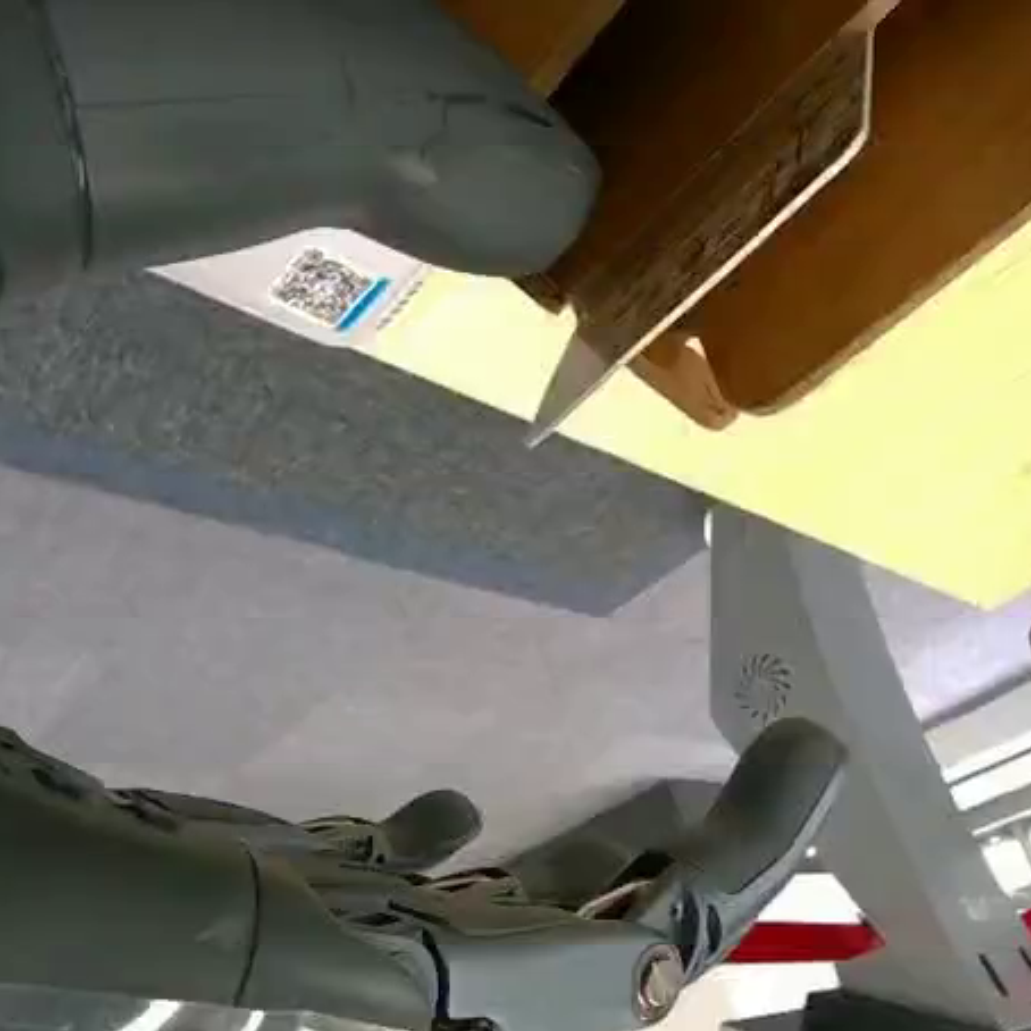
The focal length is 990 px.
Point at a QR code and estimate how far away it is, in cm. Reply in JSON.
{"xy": [325, 285], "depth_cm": 25.7}
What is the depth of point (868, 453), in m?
0.435
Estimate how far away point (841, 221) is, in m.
0.158
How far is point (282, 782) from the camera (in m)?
2.621
